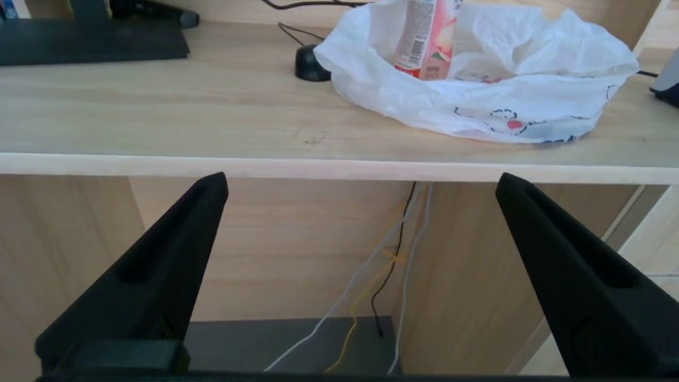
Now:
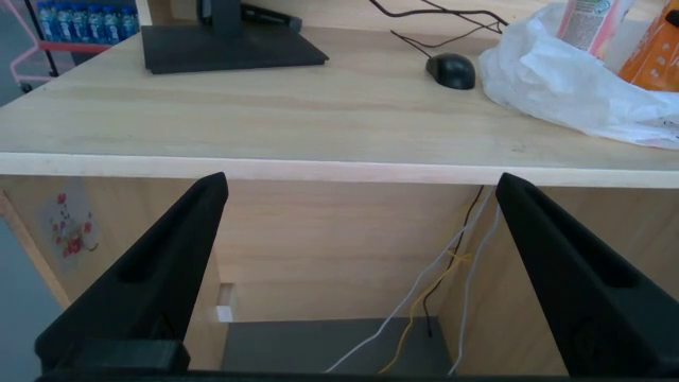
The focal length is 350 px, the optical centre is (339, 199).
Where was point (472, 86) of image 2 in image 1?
[329, 78]
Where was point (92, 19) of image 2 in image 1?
hidden
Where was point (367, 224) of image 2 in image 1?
[302, 222]
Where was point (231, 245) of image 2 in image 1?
hidden
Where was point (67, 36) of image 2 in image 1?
hidden
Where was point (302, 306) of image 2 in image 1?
[250, 304]
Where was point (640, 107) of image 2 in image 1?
[415, 95]
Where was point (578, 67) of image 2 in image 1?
[365, 54]
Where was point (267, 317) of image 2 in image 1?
[216, 315]
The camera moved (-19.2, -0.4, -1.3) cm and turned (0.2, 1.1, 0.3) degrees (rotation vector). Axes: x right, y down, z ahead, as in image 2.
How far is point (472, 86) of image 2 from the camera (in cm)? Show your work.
Same point in image 1: (329, 78)
Lens distortion: small
Corrected for the turn = (329, 78) rotated by (-0.2, -1.1, -0.3) degrees = (322, 79)
Parallax in x = 322 − 472 = -150 px
Pixels from centre = 322 − 339 = -17 px
Depth = (focal length × move right − pixels from centre × move ahead) / parallax = (350 × (-19.2) − (-17) × (-1.3)) / (-150) = (-6720 − 22.1) / (-150) = -6742.1 / (-150) = 44.9 cm
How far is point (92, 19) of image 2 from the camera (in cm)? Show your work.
Same point in image 1: hidden, so can't triangulate
Depth by eye ≈ 132.5 cm
